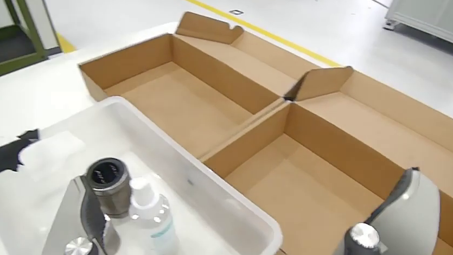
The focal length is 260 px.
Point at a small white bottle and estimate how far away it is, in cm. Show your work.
Location: (151, 214)
Opposite edges: (134, 222), (170, 213)
Size in pixels = sqrt((170 - 134)^2 + (222 - 213)^2) = 37 px
True size ≈ 3.5 cm
Depth = focal length * true size / size in pixels = 260 * 3.5 / 37 = 24.6 cm
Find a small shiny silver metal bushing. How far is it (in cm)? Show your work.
Location: (108, 176)
Opposite edges: (99, 160), (127, 215)
Size in pixels = sqrt((127 - 99)^2 + (215 - 160)^2) = 62 px
True size ≈ 7.9 cm
Depth = focal length * true size / size in pixels = 260 * 7.9 / 62 = 33.1 cm
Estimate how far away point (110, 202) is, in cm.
31.7
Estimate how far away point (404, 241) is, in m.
0.083
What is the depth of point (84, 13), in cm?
203.5
